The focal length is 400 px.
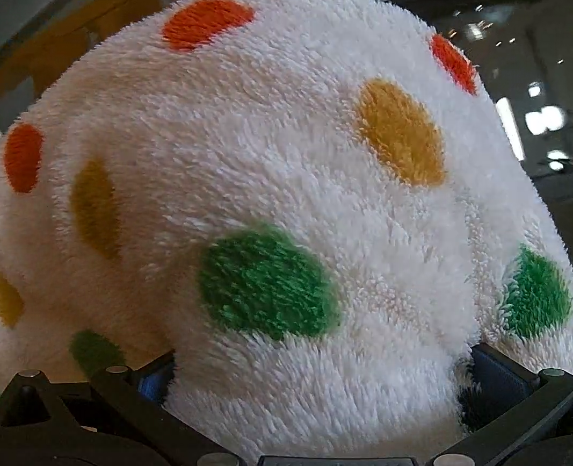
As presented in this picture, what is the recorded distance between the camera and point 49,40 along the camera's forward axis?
44.4 cm

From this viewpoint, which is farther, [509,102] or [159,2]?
[509,102]

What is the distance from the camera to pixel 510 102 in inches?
41.05

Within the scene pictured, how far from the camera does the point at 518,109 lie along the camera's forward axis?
104.2cm

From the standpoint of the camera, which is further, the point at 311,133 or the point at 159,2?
the point at 159,2

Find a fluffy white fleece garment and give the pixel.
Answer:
[278, 177]

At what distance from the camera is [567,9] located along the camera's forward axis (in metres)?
0.935

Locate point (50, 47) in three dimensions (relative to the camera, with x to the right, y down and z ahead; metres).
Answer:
(-0.335, -0.256, 0.446)

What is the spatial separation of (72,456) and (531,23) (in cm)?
141.2

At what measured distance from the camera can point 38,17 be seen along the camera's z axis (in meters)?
0.554

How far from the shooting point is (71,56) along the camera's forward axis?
0.450 meters

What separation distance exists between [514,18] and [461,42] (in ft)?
0.702

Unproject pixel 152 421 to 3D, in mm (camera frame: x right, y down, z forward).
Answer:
(-29, 39, 75)

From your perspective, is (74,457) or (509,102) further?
(509,102)

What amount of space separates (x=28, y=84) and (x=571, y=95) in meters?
1.397

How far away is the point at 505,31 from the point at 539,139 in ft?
1.187

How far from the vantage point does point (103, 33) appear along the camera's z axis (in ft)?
1.460

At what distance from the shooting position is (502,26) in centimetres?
99.9
